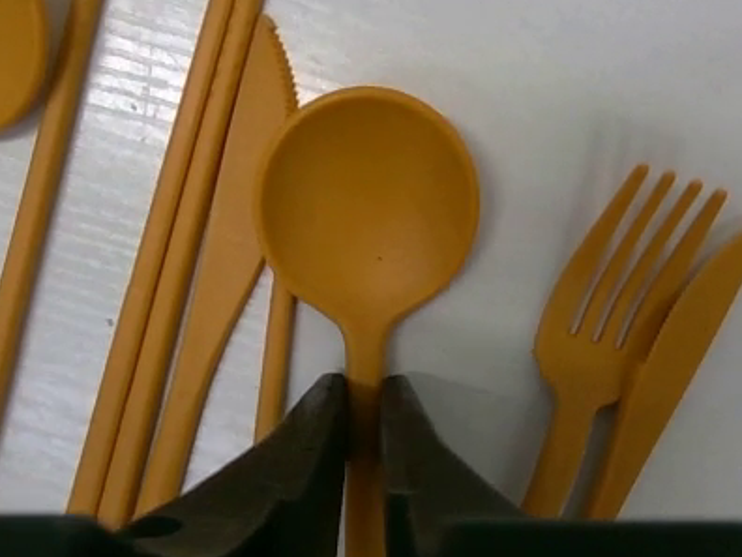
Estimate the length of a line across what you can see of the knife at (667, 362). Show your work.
True size: about 1.0 cm
Edges: (649, 352), (692, 376)
Apparent size = sqrt((692 - 649)^2 + (376 - 352)^2) = 49 px
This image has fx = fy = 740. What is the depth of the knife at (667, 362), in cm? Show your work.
Distance from the camera = focal length * true size / apparent size = 740 * 1.0 / 49 = 15.1 cm
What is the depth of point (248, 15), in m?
0.14
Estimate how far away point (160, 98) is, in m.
0.14
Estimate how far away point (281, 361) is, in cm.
14.9
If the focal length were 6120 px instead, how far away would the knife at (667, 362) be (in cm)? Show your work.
Distance from the camera = focal length * true size / apparent size = 6120 * 1.0 / 49 = 124.9 cm
